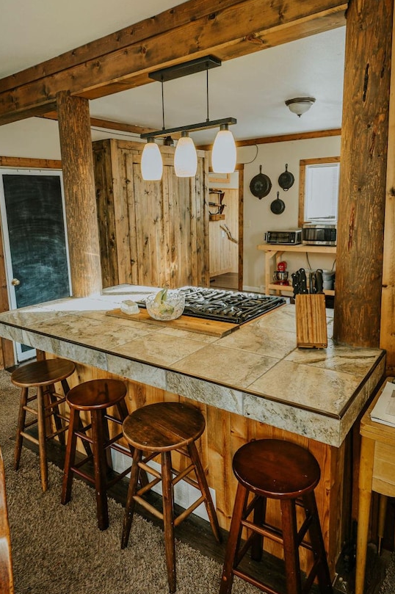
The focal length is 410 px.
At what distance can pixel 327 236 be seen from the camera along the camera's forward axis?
592 cm

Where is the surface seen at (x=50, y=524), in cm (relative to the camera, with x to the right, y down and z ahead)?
(-77, 118, 214)

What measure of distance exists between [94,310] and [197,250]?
3183 millimetres

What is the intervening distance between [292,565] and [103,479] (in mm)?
1015

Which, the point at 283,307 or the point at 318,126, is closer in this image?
the point at 283,307

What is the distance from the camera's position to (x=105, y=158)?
14.6 ft

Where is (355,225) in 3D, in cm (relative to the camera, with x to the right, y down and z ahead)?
(69, -31, 177)

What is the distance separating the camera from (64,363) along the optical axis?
258cm

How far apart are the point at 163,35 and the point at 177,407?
201cm

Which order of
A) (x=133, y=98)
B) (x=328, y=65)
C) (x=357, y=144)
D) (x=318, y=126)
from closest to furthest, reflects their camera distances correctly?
(x=357, y=144) < (x=328, y=65) < (x=133, y=98) < (x=318, y=126)

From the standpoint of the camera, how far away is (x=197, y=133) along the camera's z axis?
20.3 feet

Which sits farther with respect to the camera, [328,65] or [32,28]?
[328,65]

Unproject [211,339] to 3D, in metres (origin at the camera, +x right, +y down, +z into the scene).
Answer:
(0.07, 0.21, 2.00)

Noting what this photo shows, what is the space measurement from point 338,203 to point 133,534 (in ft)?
6.15

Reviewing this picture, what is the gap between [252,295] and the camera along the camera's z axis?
283 cm

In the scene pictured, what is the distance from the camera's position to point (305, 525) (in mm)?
1615

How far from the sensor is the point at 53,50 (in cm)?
265

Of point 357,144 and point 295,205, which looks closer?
point 357,144

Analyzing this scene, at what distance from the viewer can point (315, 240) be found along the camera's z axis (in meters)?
6.02

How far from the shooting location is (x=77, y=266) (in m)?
3.06

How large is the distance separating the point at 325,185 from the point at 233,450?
5.47 m

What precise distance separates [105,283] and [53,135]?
178 centimetres

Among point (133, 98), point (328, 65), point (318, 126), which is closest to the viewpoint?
point (328, 65)
